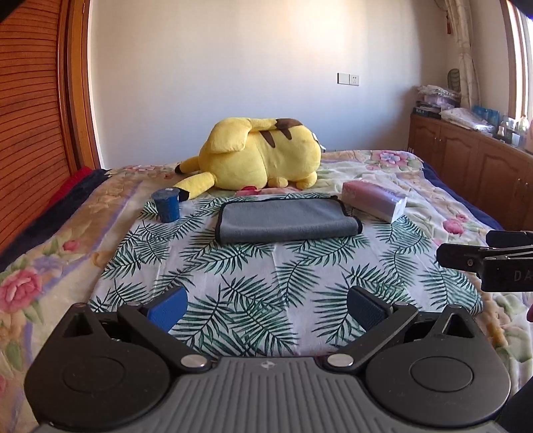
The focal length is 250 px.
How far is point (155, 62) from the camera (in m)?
1.236
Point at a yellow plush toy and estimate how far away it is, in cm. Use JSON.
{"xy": [260, 158], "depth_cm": 69.1}
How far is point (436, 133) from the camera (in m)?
1.300
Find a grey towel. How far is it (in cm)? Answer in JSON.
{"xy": [282, 221], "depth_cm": 49.8}
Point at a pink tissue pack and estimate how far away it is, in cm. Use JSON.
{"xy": [375, 201], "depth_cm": 52.7}
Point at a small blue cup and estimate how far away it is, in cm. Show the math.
Pixel: (166, 210)
Opposite edges: (165, 188), (166, 223)
Size in pixels = √((166 - 165)² + (223 - 188)²) = 35 px
Real size ≈ 7.7 cm
Depth = focal length × real size / size in pixels = 250 × 7.7 / 35 = 55.0 cm
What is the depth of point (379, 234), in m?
0.477
